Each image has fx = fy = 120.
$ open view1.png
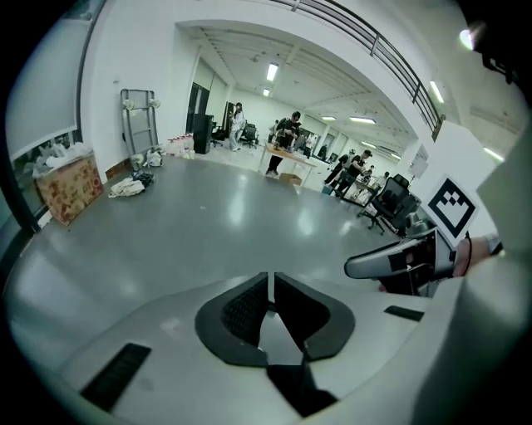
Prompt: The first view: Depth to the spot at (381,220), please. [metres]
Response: About 2.63 metres.

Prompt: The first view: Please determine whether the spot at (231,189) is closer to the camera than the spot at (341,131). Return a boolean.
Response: True

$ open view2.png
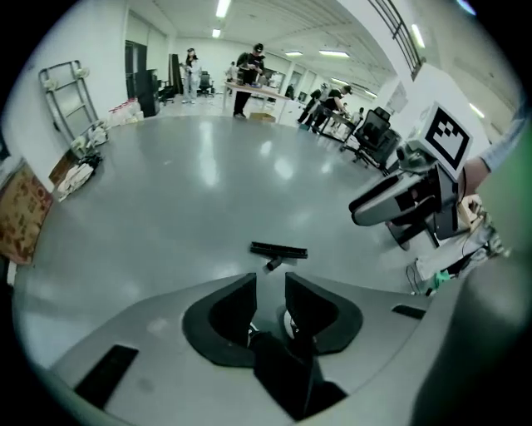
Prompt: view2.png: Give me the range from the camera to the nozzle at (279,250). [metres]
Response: About 0.56 metres.

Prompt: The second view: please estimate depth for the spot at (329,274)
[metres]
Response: About 0.59 metres.

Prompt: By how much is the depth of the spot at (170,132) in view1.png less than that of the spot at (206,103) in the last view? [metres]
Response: 0.99 metres.

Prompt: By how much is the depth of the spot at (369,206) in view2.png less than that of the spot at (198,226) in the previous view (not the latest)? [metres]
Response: 0.80 metres.

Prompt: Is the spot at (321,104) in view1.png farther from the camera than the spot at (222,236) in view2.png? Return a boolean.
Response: True

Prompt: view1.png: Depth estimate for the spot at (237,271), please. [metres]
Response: About 0.77 metres.

